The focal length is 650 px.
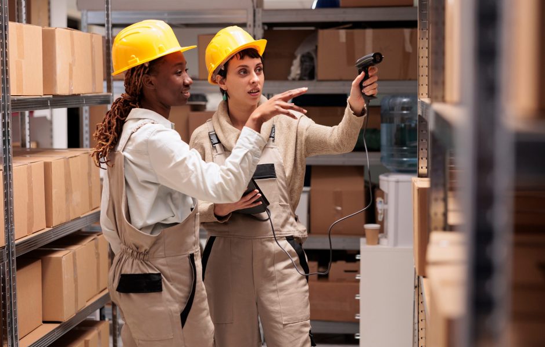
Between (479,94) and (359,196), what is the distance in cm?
375

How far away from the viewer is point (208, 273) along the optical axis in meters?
2.68

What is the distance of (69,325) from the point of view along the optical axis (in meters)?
3.16

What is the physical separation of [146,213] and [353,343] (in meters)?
2.92

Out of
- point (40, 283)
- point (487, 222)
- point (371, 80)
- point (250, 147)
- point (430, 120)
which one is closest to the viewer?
point (487, 222)

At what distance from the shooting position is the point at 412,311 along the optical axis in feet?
12.5

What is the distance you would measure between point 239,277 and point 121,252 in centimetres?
56

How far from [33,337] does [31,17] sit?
209cm

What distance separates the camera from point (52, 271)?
304cm

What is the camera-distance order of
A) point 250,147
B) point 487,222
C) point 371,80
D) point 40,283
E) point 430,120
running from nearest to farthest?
point 487,222 < point 430,120 < point 250,147 < point 371,80 < point 40,283

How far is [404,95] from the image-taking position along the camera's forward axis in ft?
15.4

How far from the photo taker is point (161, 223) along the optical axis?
87.7 inches

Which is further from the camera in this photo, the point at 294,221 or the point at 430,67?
the point at 294,221

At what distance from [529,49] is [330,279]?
383 cm

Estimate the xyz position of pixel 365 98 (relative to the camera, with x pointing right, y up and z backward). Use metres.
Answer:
(0.37, 0.30, -2.56)

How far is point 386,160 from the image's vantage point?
14.5ft

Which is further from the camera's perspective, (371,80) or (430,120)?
(371,80)

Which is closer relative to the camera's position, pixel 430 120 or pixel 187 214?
pixel 430 120

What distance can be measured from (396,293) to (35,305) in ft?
6.69

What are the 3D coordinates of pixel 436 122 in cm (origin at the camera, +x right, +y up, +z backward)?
(34, 11, -135)

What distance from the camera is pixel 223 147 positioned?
2682 millimetres

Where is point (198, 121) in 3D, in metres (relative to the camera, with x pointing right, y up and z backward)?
(-0.51, 0.36, -4.45)

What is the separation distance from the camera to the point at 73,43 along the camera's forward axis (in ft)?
10.7
